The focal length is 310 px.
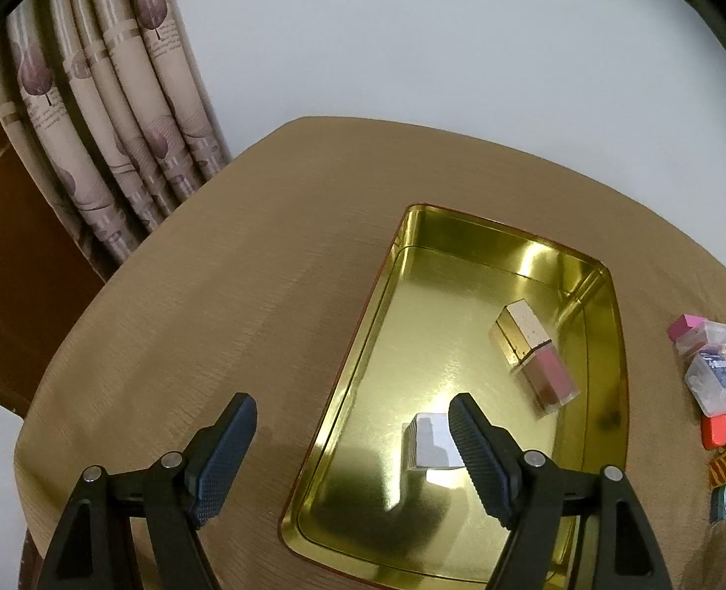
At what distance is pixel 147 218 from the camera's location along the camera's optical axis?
598 millimetres

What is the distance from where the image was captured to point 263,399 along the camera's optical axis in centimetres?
18.2

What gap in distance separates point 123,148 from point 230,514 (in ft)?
2.439

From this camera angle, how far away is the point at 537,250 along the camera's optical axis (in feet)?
0.687

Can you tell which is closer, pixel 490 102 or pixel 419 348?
pixel 419 348

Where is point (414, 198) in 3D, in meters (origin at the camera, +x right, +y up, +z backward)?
(0.054, 0.102, -0.303)

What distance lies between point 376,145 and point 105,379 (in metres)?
0.433

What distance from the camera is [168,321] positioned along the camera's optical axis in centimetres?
22.5

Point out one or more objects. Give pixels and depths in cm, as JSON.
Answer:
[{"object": "small white box", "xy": [430, 443], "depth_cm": 14.4}, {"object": "gold-lined toffee tin", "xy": [597, 296], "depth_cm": 19.0}, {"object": "lip gloss", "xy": [535, 355], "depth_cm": 17.1}]

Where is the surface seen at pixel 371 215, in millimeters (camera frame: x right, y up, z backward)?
(9, 79, -289)

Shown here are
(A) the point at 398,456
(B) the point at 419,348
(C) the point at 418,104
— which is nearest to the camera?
(A) the point at 398,456

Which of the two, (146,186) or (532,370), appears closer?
(532,370)

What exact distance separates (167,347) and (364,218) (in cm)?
21.6

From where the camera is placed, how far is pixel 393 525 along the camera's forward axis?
132mm

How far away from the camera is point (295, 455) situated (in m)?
0.159

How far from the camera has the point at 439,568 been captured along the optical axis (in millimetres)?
112

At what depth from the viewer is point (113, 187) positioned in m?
0.495

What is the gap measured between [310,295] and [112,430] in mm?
208
